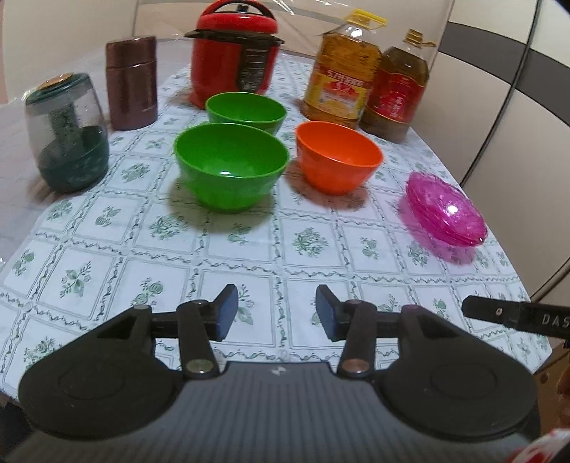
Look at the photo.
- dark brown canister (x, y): [132, 84]
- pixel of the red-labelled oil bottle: [397, 86]
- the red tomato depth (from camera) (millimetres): no red tomato in this image
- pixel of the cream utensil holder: cream utensil holder not found
